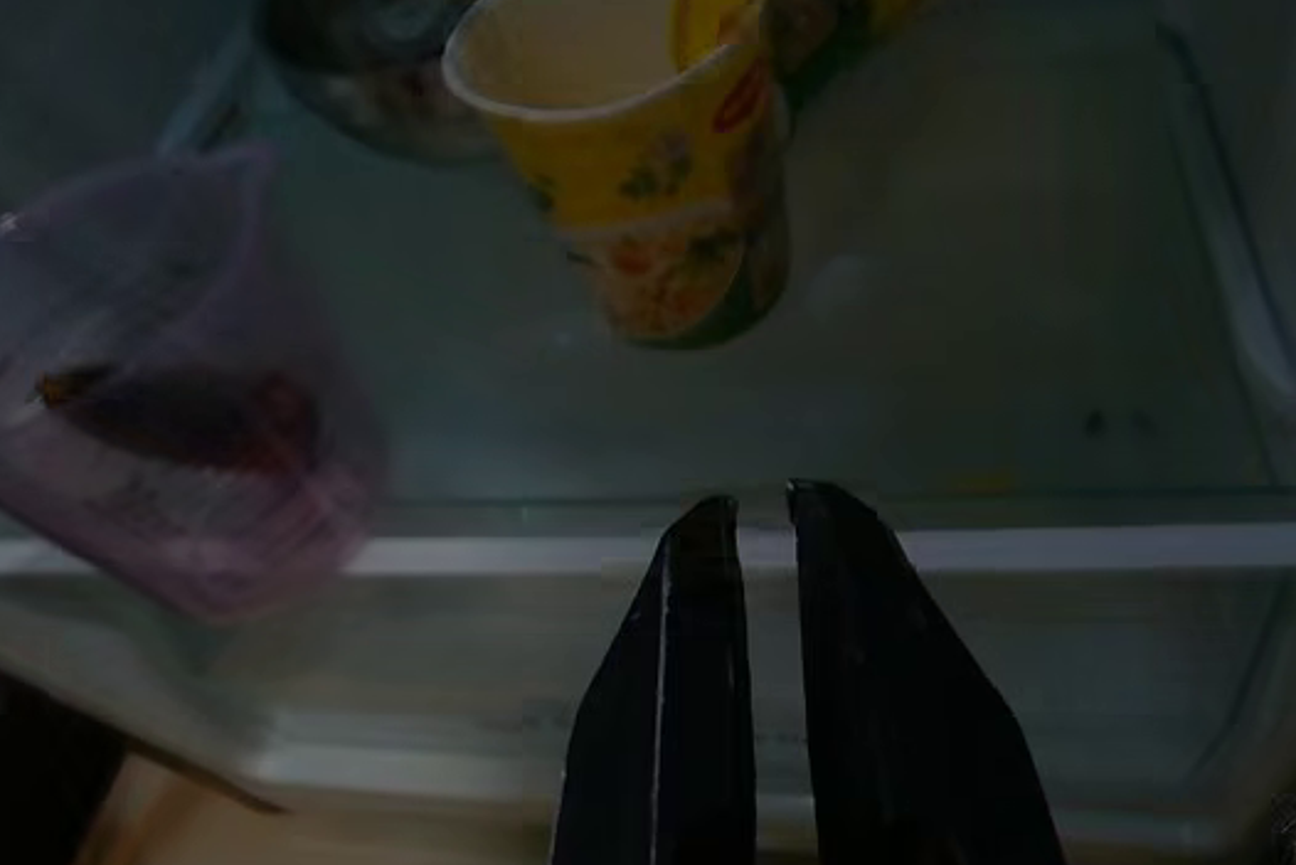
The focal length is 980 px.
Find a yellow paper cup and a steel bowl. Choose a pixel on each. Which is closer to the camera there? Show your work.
Yellow paper cup: at (644, 151), depth ≈ 25.1 cm
Steel bowl: at (360, 8), depth ≈ 41.7 cm
Depths: 25.1 < 41.7
Closer to the camera: yellow paper cup
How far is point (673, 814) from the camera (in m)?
0.067
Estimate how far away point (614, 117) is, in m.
0.241
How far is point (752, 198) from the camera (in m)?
0.284
